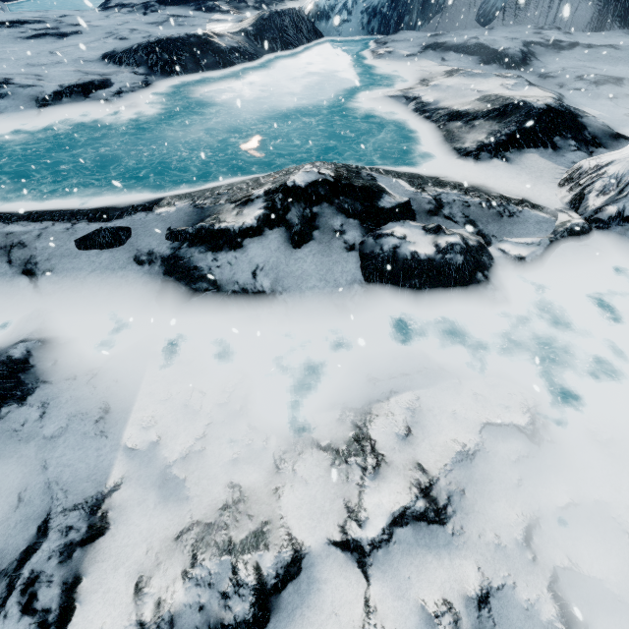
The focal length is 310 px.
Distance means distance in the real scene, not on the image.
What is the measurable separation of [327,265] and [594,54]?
18.6m

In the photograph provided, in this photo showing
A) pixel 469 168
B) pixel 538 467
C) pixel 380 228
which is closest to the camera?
pixel 538 467

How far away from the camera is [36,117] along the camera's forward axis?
939 cm

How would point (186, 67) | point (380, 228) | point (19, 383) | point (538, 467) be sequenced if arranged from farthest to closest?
point (186, 67)
point (380, 228)
point (19, 383)
point (538, 467)

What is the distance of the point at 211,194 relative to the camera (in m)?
5.82

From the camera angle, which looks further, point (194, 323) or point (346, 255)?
point (346, 255)

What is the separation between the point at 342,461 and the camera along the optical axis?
3082mm

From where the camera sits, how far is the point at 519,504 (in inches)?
119

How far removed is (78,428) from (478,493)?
414cm

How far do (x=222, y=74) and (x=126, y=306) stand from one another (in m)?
12.6

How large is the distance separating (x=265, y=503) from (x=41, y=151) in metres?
10.7

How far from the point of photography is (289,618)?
2.36 m

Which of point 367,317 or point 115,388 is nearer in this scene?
point 115,388

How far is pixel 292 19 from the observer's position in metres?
15.9

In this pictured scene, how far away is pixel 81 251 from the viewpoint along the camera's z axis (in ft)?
16.8

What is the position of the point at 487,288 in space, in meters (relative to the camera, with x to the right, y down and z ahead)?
(2.66, -0.40, 4.82)

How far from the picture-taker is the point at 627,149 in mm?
6277

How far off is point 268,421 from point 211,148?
797cm

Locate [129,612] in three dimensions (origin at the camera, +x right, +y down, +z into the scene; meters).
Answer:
(-1.41, 2.27, 2.39)

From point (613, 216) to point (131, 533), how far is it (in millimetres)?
8476

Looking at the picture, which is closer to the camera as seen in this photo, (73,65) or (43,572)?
(43,572)

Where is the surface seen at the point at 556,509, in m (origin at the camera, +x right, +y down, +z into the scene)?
(2.35, 1.89, 3.05)

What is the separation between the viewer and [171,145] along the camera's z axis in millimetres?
8781
